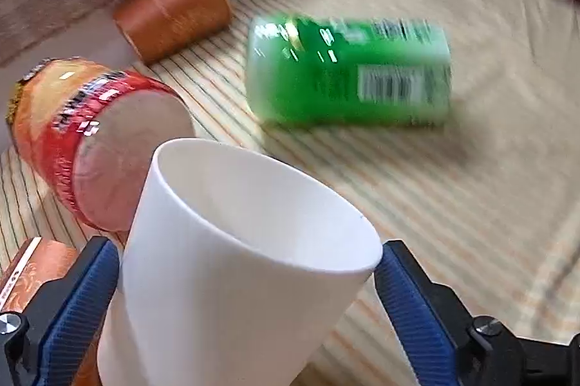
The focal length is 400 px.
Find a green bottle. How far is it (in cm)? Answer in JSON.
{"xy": [351, 71], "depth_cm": 20.5}
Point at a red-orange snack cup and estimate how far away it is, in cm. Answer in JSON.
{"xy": [87, 132], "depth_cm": 16.4}
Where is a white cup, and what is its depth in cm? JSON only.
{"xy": [228, 300], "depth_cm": 8.4}
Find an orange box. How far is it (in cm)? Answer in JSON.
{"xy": [39, 265], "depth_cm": 15.0}
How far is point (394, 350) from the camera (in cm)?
14.9
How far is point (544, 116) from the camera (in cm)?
21.3
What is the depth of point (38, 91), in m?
0.198
